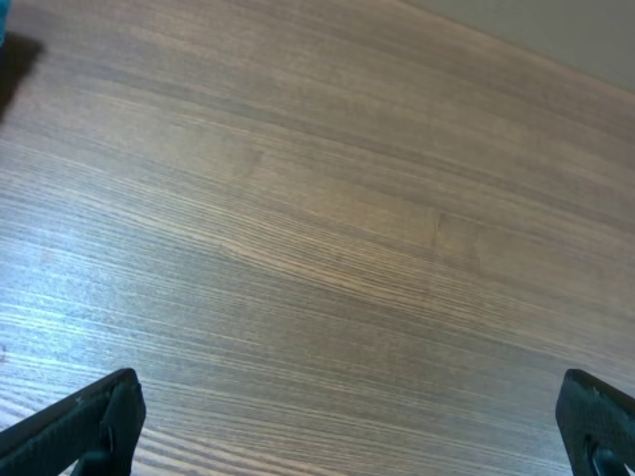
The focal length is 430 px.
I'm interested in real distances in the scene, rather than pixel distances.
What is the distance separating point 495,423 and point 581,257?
7.27 inches

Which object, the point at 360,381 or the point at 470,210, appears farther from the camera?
the point at 470,210

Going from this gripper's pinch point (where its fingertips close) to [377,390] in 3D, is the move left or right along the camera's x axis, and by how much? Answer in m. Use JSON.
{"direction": "right", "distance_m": 0.035}

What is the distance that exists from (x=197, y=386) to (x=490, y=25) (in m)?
0.50

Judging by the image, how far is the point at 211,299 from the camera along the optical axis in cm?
30.4

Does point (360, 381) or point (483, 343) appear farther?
point (483, 343)

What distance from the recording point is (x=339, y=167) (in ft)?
1.23

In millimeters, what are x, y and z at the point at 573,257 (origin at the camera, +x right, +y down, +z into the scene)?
(238, 18, 379)

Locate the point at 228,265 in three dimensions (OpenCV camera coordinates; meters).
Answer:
(-0.064, 0.020, 0.317)

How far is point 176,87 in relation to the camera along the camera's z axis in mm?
379

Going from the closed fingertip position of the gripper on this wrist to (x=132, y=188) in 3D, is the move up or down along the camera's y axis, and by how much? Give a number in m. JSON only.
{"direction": "up", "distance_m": 0.071}

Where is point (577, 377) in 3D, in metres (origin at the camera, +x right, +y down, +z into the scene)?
(0.054, 0.029, 0.085)

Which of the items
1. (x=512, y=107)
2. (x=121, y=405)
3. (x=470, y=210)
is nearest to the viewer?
(x=121, y=405)

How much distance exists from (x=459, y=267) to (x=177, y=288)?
220 mm

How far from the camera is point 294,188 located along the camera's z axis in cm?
35.6

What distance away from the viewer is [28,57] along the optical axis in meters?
0.36

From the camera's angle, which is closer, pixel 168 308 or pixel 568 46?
pixel 168 308

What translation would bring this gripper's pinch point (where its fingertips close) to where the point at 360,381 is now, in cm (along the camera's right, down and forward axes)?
(2.3, 6.6, 20.2)

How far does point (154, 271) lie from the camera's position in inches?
12.01

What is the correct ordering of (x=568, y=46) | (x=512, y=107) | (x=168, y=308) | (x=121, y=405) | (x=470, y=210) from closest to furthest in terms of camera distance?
1. (x=121, y=405)
2. (x=168, y=308)
3. (x=470, y=210)
4. (x=512, y=107)
5. (x=568, y=46)

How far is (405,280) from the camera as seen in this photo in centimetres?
33.7

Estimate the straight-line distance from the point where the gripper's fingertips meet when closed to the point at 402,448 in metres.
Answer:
0.22

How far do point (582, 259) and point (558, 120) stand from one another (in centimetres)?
17.3

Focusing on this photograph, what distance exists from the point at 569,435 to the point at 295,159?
0.31 meters

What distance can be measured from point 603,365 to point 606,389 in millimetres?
327

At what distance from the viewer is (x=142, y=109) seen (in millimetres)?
363

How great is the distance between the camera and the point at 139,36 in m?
0.40
